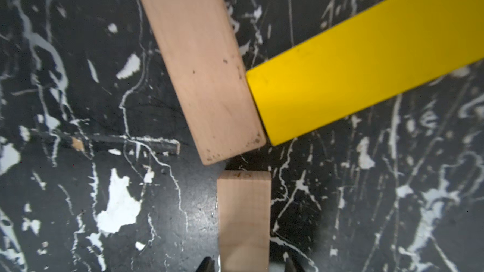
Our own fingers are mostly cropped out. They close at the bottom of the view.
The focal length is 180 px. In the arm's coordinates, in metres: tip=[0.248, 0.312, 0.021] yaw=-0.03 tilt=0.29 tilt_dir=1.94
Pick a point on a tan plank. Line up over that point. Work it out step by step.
Tan plank: at (242, 187)
Spot straight below the gripper: (252, 265)
Offset right in the picture ≈ -0.004 m
Offset up in the picture ≈ 0.042 m
Picture right, in the arm's axes = (cos(yaw), sin(yaw)) = (cos(-0.03), sin(-0.03)) = (1.000, -0.030)
Picture up, in the arm's axes = (-sin(yaw), cos(yaw)) = (0.030, 1.000)
Move = offset right · picture right + offset up · picture up = -0.004 · (1.000, -0.030) + 0.042 · (0.030, 1.000) = (-0.003, 0.042) m
Goal = tip + move = (0.248, 0.312) + (-0.003, 0.042) = (0.245, 0.354) m
Distance to move = √((-0.003)² + 0.042²) = 0.042 m
Lined up to begin with (within 0.02 m)? 0.042 ≥ 0.02, so no
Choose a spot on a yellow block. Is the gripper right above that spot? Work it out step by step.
Yellow block: at (416, 37)
Spot straight below the gripper: (252, 265)
Offset right in the picture ≈ 0.056 m
Offset up in the picture ≈ 0.095 m
Picture right, in the arm's axes = (cos(yaw), sin(yaw)) = (cos(-0.03), sin(-0.03)) = (1.000, -0.030)
Picture up, in the arm's axes = (-sin(yaw), cos(yaw)) = (0.030, 1.000)
Move = offset right · picture right + offset up · picture up = 0.056 · (1.000, -0.030) + 0.095 · (0.030, 1.000) = (0.059, 0.093) m
Goal = tip + move = (0.248, 0.312) + (0.059, 0.093) = (0.307, 0.405) m
Distance to move = √(0.059² + 0.093²) = 0.110 m
Lined up (within 0.02 m)? 0.110 ≥ 0.02, so no
